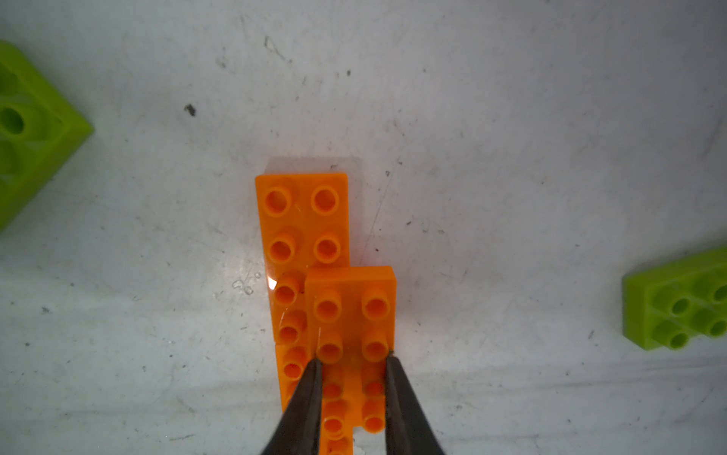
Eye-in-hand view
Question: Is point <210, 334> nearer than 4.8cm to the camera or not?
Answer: nope

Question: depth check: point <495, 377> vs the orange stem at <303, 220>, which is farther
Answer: point <495, 377>

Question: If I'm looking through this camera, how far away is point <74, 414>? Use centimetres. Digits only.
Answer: 11.6

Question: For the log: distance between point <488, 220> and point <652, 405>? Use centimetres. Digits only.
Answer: 13.6

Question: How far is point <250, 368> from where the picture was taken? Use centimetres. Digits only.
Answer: 11.4

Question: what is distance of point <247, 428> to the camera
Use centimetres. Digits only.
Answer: 12.3

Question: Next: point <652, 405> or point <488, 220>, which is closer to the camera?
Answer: point <488, 220>

